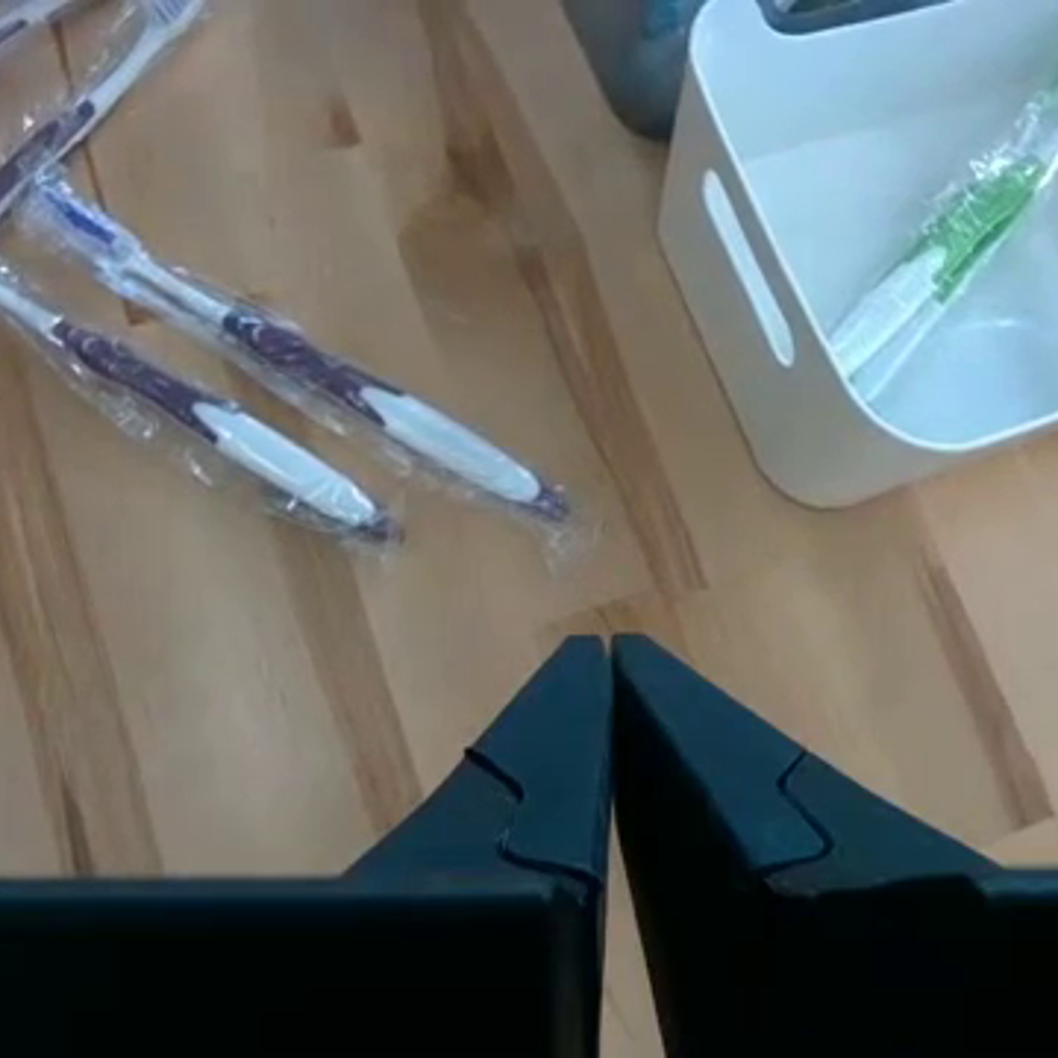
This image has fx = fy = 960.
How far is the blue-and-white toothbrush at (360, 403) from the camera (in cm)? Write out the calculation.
Real size ≈ 19.1 cm
Edge pixels: (32, 199), (551, 522)
Apparent size = √((551 − 32)² + (522 − 199)²) = 611 px
Depth = focal length × real size / apparent size = 960 × 19.1 / 611 = 30.0 cm
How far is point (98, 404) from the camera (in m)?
0.288
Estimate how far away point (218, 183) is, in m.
0.312
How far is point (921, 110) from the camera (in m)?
0.333
